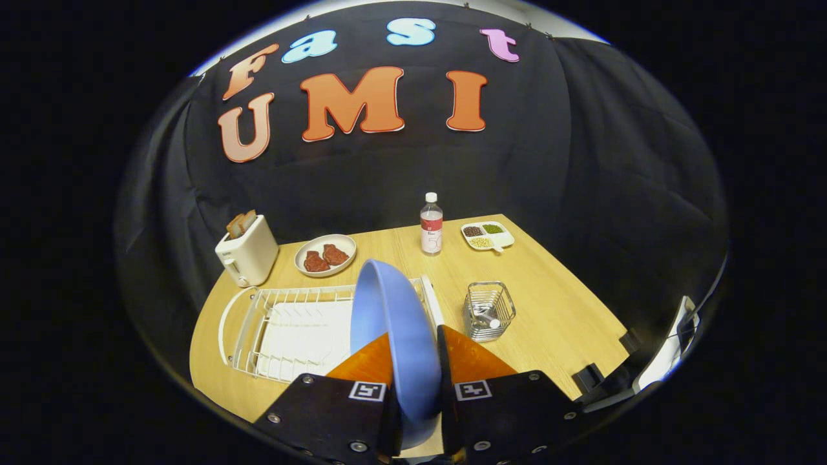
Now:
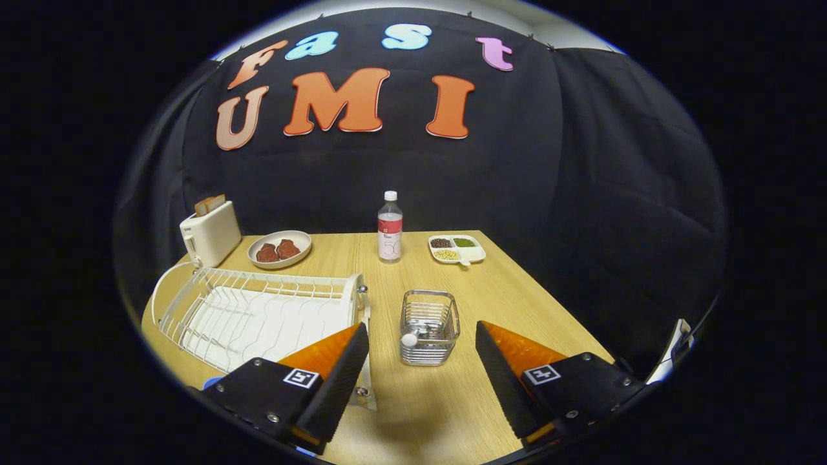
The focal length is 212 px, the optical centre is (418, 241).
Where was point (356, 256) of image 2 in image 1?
[400, 251]
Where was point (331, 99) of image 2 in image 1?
[347, 101]
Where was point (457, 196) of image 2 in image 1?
[480, 186]
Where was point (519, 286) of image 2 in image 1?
[545, 268]
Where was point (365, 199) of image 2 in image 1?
[395, 197]
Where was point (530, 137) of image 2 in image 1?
[542, 126]
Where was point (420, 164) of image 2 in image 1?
[444, 159]
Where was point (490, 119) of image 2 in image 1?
[504, 111]
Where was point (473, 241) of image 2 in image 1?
[500, 227]
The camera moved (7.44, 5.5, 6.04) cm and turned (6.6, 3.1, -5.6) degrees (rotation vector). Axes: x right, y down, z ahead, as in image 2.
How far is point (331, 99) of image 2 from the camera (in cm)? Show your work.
Same point in image 1: (347, 101)
Lens distortion: too large to triangulate
Depth: about 49.5 cm
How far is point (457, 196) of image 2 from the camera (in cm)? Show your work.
Same point in image 1: (480, 186)
Lens distortion: too large to triangulate
Depth: about 75.5 cm
